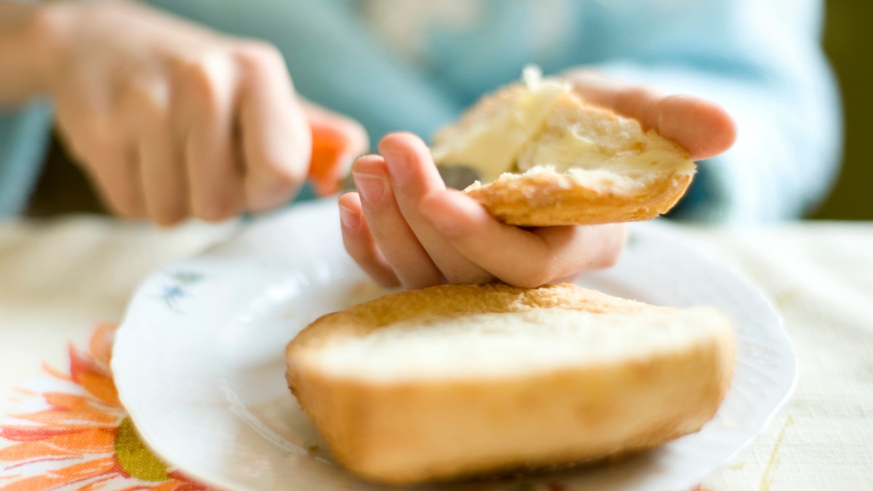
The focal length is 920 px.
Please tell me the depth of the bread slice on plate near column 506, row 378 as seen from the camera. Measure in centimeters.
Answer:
Roughly 25.1 centimeters
